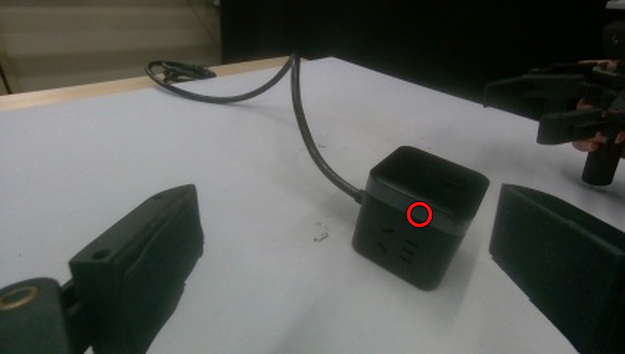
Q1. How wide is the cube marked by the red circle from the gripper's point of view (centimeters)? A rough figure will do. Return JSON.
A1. {"value_cm": 6}

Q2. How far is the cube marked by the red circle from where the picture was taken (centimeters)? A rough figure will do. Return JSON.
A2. {"value_cm": 17}

